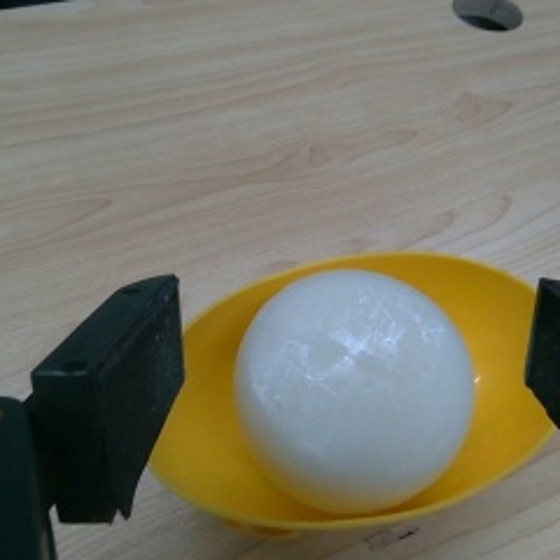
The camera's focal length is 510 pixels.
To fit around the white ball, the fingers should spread 2.5 inches.
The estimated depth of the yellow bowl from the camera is 5.5 inches.
